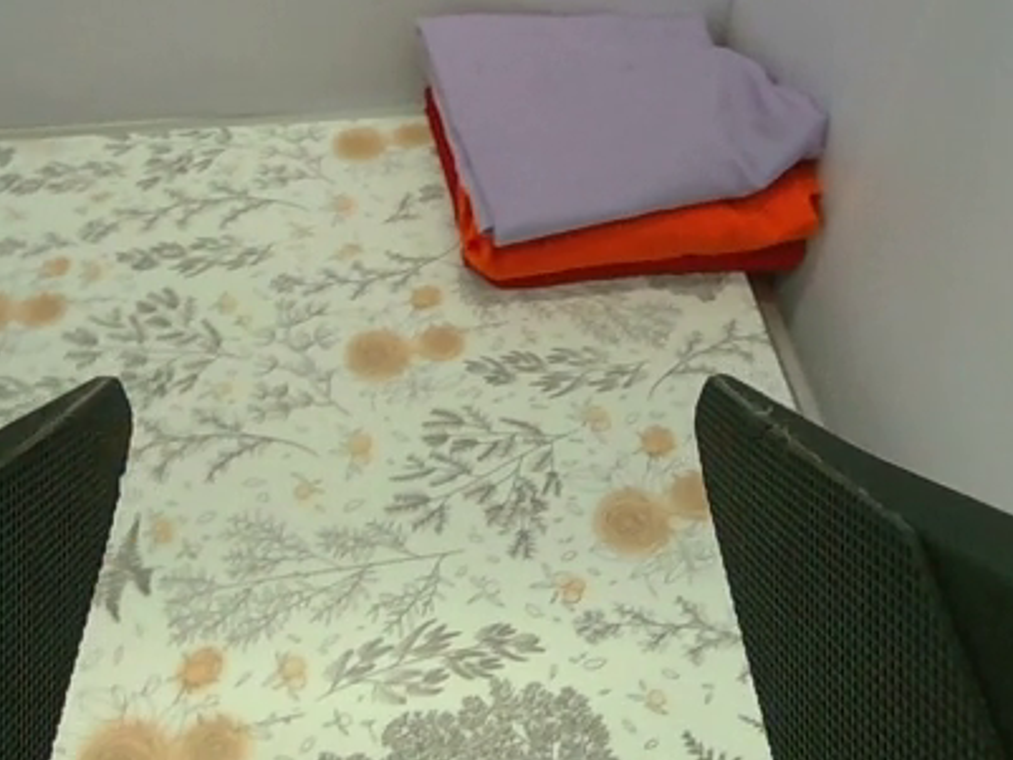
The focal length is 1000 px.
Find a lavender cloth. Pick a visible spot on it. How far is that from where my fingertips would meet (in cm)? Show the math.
Where the fingertips would meet: at (411, 399), depth ≈ 14.9 cm
Lavender cloth: at (584, 119), depth ≈ 65.1 cm
Ahead = object depth - fingertip depth = 65.1 - 14.9 = 50.2 cm
Right of the fingertips ≈ 10.9 cm
Down from the fingertips ≈ -11.8 cm
Total distance = √(ahead² + right² + down²) = √(50.2² + 10.9² + (-11.8)²) = 52.7 cm
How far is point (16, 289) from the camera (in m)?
0.655
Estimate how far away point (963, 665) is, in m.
0.075
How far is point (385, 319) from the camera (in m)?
0.631
